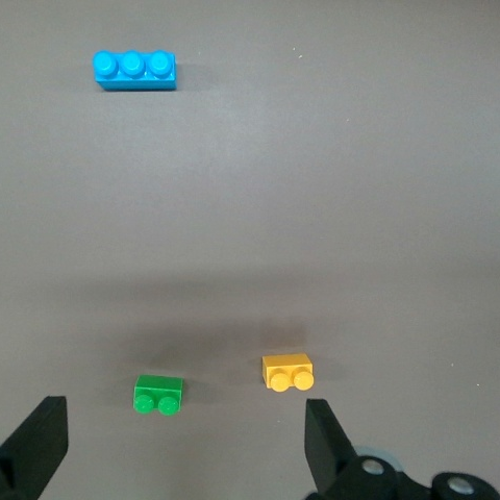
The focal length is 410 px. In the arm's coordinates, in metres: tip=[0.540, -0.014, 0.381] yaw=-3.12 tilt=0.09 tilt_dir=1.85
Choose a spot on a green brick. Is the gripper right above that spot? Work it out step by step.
Green brick: pixel (155, 391)
Going straight down, the gripper lands at: (199, 249)
Gap right in the image ≈ -0.061 m
Gap up in the image ≈ -0.181 m
Image right, in the arm's axes = (cos(yaw), sin(yaw)) = (cos(-3.12), sin(-3.12)) = (-1.000, -0.022)
Image up, in the arm's axes = (-sin(yaw), cos(yaw)) = (0.022, -1.000)
Move = gap right * image right + gap up * image up = -0.061 * (-1.000, -0.022) + (-0.181) * (0.022, -1.000) = (0.057, 0.182) m
New position = tip + move = (0.540, -0.014) + (0.057, 0.182) = (0.597, 0.168) m
Distance to move = sqrt(0.057^2 + 0.182^2) = 0.191 m
Lined up (within 0.02 m)? 0.191 >= 0.02, so no
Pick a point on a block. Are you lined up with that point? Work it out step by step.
Block: pixel (132, 70)
Going straight down, the gripper lands at: (199, 249)
Gap right in the image ≈ -0.069 m
Gap up in the image ≈ 0.219 m
Image right, in the arm's axes = (cos(yaw), sin(yaw)) = (cos(-3.12), sin(-3.12)) = (-1.000, -0.022)
Image up, in the arm's axes = (-sin(yaw), cos(yaw)) = (0.022, -1.000)
Move = gap right * image right + gap up * image up = -0.069 * (-1.000, -0.022) + 0.219 * (0.022, -1.000) = (0.074, -0.217) m
New position = tip + move = (0.540, -0.014) + (0.074, -0.217) = (0.614, -0.231) m
Distance to move = sqrt(0.074^2 + (-0.217)^2) = 0.229 m
Lined up (within 0.02 m)? 0.229 >= 0.02, so no
